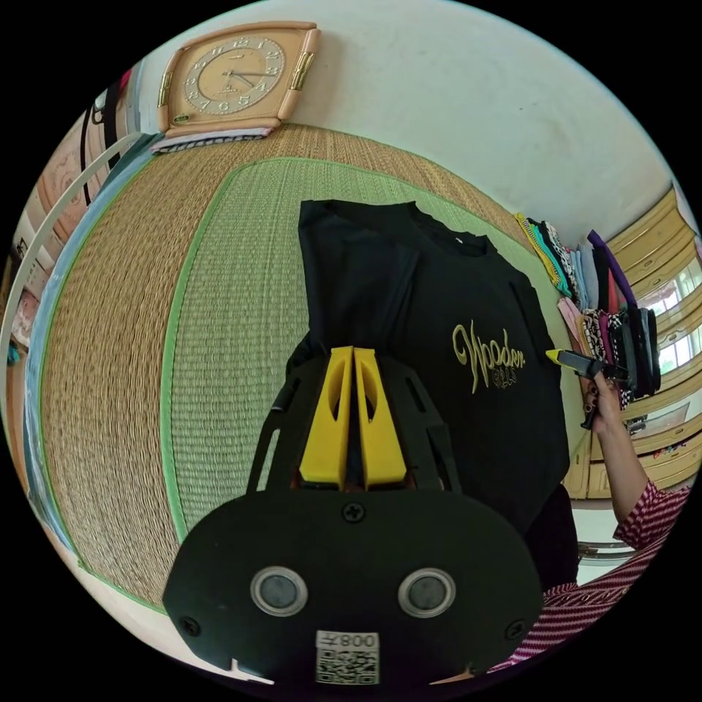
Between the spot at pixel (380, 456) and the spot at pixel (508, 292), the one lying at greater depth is the spot at pixel (508, 292).
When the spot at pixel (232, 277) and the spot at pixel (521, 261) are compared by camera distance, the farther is the spot at pixel (521, 261).
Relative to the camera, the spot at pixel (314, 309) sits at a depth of 8.3 inches.
